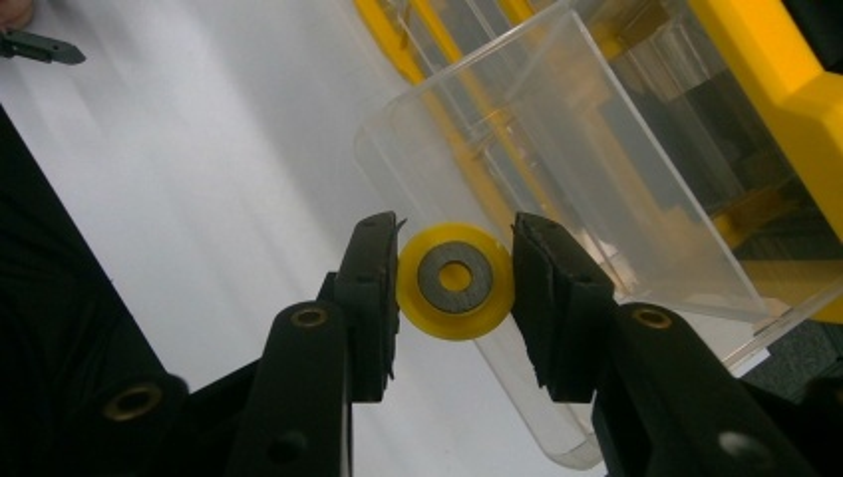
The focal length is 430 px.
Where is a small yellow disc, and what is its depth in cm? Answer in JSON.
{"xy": [454, 293], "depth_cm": 9.6}
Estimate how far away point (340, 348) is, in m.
0.065
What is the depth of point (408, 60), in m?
0.395
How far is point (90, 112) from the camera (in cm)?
39.1
